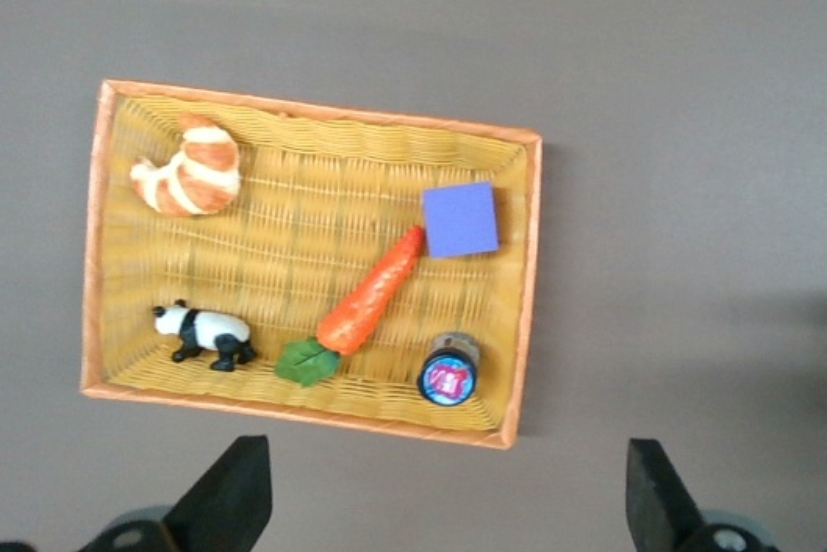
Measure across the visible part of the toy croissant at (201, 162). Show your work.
Real size ≈ 9.5 cm
Endpoints: (156, 210), (227, 135)
Apparent size = √((227 - 156)² + (210 - 135)²) = 103 px
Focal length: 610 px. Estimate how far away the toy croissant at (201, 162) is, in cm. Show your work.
Depth = focal length · real size / apparent size = 610 · 9.5 / 103 = 56.3 cm
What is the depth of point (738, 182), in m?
0.59
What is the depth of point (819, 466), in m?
0.60
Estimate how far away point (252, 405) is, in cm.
53.3
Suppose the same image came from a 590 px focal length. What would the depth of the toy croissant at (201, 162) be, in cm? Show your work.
Depth = focal length · real size / apparent size = 590 · 9.5 / 103 = 54.4 cm
